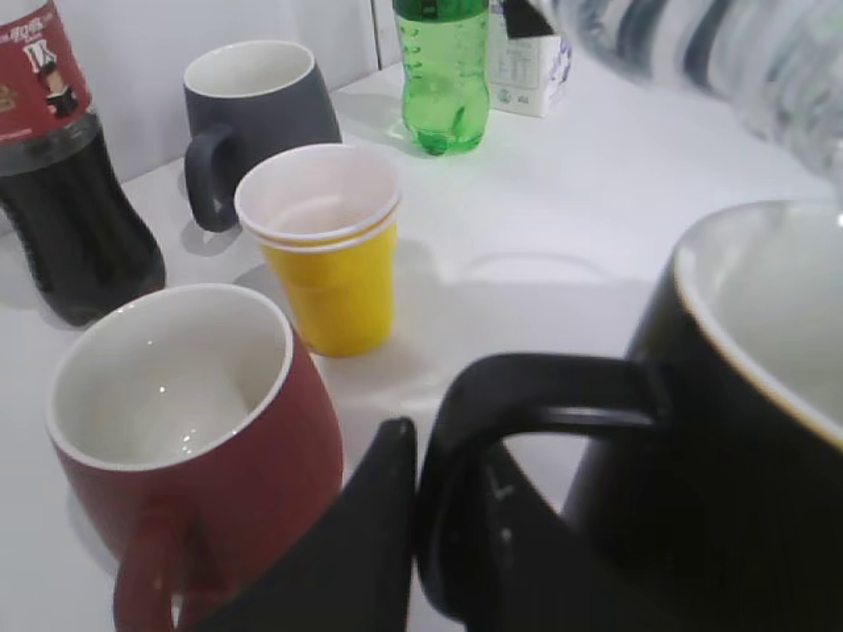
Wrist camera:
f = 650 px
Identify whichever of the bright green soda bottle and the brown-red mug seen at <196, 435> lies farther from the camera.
bright green soda bottle
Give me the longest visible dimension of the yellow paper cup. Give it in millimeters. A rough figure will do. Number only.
100
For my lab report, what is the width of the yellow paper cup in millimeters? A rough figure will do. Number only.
57
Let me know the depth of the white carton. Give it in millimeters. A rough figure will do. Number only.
447
